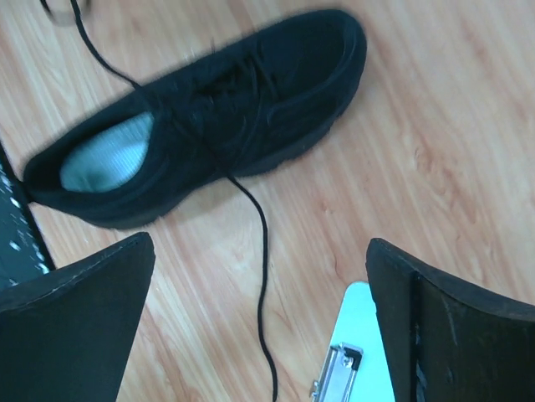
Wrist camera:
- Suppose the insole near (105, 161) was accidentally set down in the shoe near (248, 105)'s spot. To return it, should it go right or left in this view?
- left
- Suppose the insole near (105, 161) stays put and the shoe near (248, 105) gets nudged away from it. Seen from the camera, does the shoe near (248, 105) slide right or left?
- right
